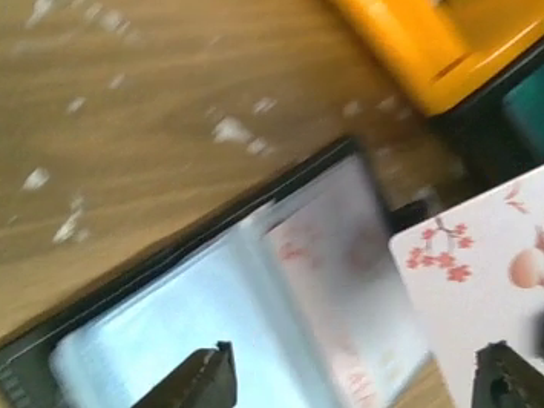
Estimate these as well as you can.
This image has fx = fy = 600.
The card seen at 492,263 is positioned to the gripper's right.
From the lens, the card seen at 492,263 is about 17cm away.
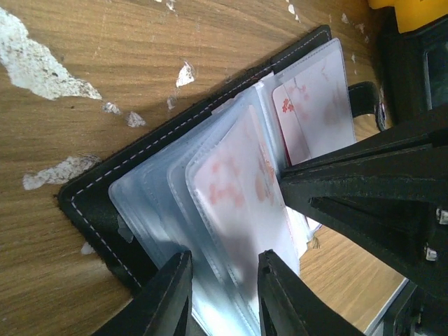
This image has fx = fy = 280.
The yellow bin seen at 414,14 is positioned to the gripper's right.
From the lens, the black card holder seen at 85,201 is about 8cm away.
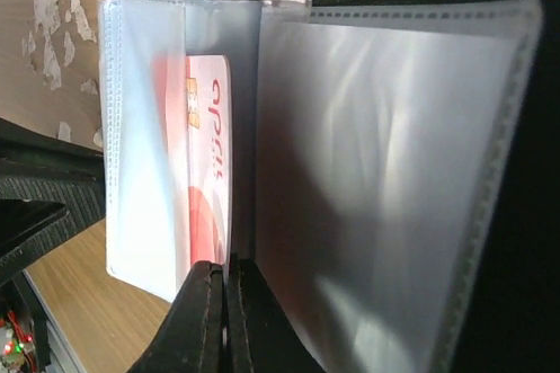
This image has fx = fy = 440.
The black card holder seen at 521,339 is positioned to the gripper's right.
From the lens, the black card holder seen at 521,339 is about 6cm away.
